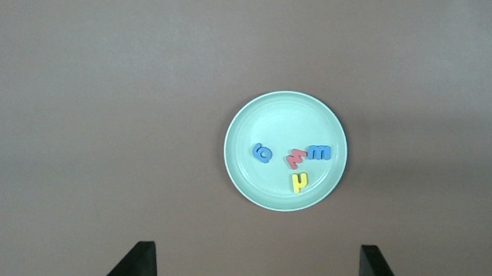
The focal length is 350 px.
From the image, the width of the blue plate is estimated at 200mm.
